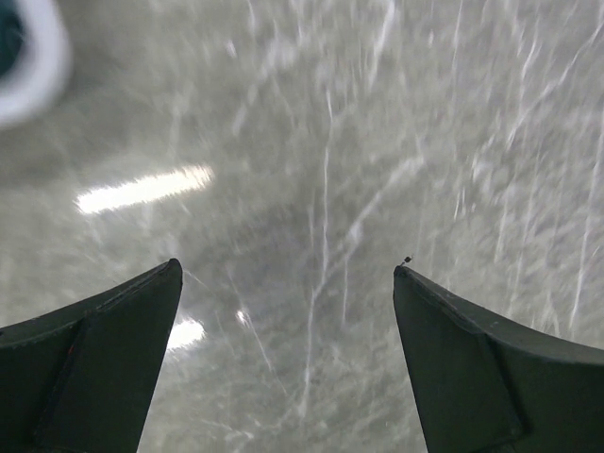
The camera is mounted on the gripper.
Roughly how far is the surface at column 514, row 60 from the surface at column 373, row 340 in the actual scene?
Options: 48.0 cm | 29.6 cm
29.6 cm

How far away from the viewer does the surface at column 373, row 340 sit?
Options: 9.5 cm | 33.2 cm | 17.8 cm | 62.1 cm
33.2 cm

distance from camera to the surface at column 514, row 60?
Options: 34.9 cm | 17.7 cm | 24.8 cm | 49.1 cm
34.9 cm

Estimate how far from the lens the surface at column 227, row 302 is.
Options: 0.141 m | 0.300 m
0.300 m

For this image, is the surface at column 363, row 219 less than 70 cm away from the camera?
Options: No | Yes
Yes

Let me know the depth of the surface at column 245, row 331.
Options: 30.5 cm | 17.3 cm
30.5 cm

